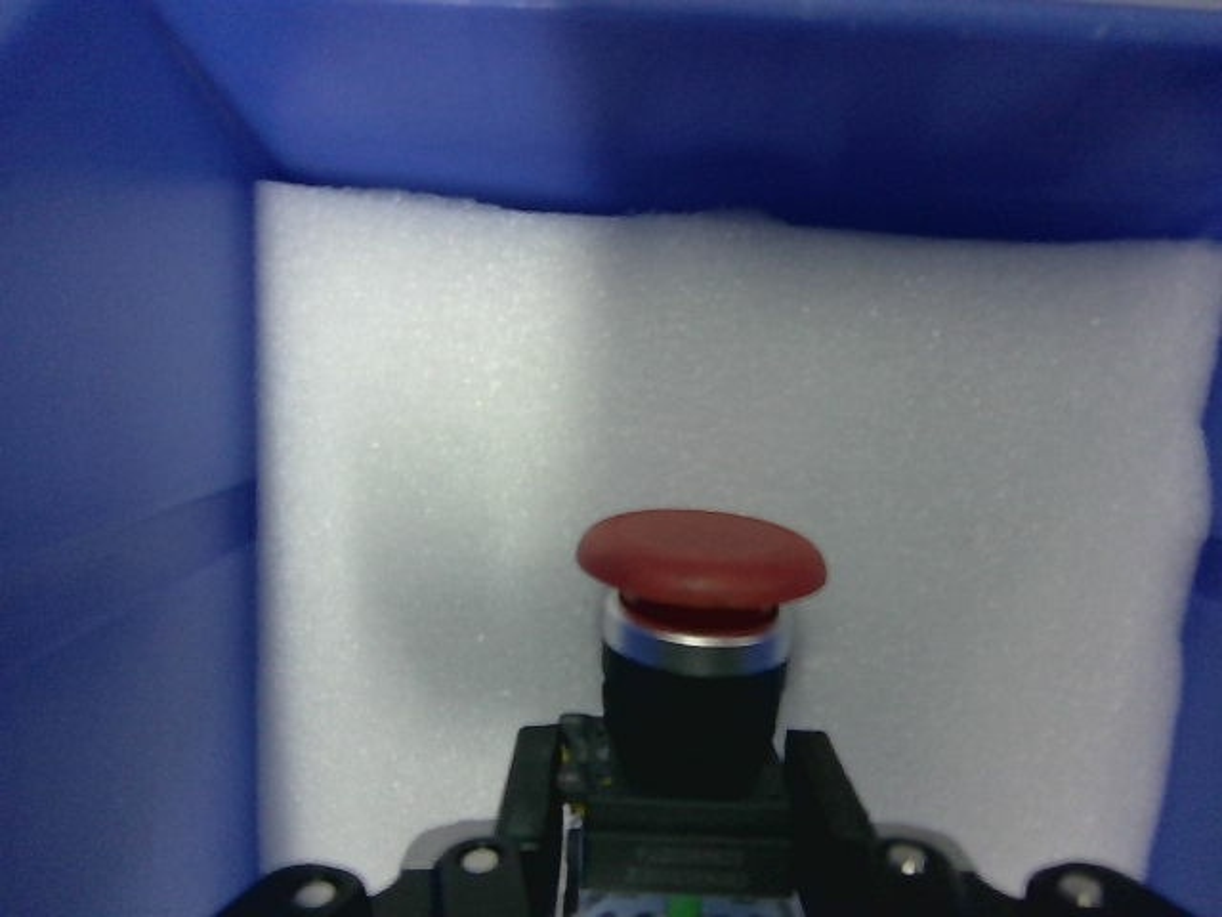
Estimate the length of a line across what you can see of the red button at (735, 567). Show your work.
True size ≈ 3.8 cm
Opposite edges: (583, 539), (823, 584)
Size in pixels = √((823 − 583)² + (584 − 539)²) = 244 px
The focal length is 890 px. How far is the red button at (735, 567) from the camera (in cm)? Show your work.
Distance from the camera = focal length × true size / size in pixels = 890 × 3.8 / 244 = 13.9 cm
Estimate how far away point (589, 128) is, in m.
0.138
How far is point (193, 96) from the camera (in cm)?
13.0
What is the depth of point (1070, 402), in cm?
15.7
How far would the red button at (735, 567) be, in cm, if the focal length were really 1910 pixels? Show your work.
Distance from the camera = focal length × true size / size in pixels = 1910 × 3.8 / 244 = 29.7 cm
